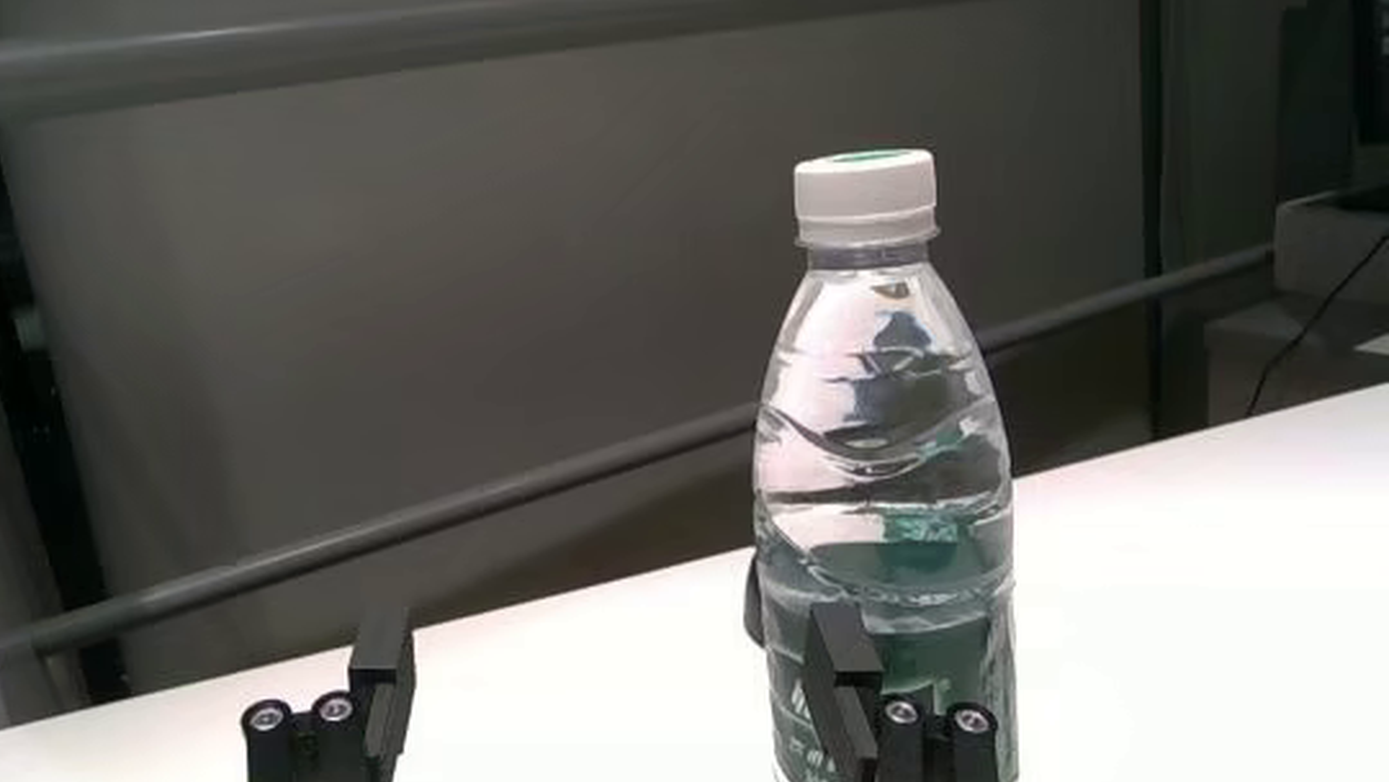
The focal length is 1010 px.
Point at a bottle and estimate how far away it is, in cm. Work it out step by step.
Location: (883, 464)
Endpoints: (753, 508), (1010, 503)
Span in pixels = sqrt((1010 - 753)^2 + (508 - 503)^2) = 257 px
True span ≈ 5.8 cm
Distance from the camera = focal length * true span / span in pixels = 1010 * 5.8 / 257 = 22.8 cm
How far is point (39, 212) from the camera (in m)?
0.733
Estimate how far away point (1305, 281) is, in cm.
103.4
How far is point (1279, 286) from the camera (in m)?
1.063
